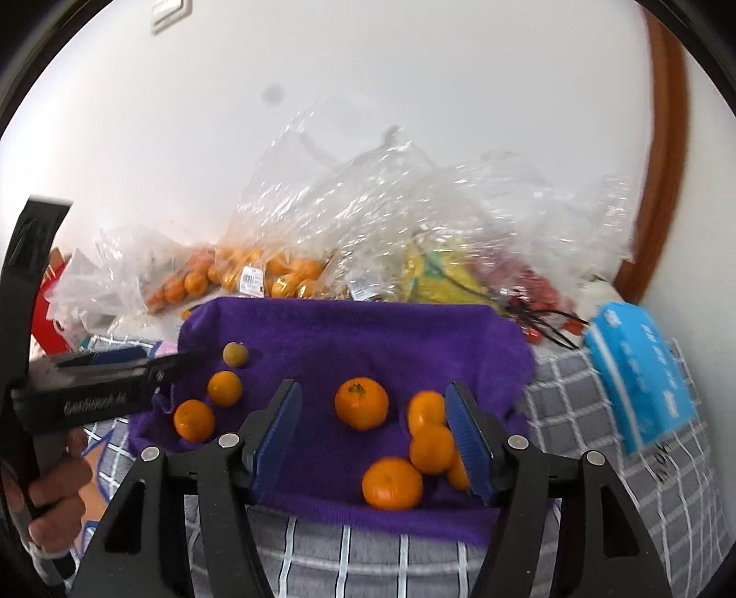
Does the spot at [172, 213] lie beyond 0.9 m of the camera?
Answer: no
More than 0.2 m between the camera and the spot at [172, 194]?
Answer: yes
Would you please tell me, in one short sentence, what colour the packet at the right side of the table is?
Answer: The packet on the right is bright blue with some white.
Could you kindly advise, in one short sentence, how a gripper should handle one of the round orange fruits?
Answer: Close the jaws gently around its middle so that it is held securely without being squashed.
What's the camera's distance to the stemmed orange at [361, 403]? Use meters.
Answer: Depth: 0.211 m.
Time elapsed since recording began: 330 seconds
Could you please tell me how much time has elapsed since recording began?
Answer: 330 seconds
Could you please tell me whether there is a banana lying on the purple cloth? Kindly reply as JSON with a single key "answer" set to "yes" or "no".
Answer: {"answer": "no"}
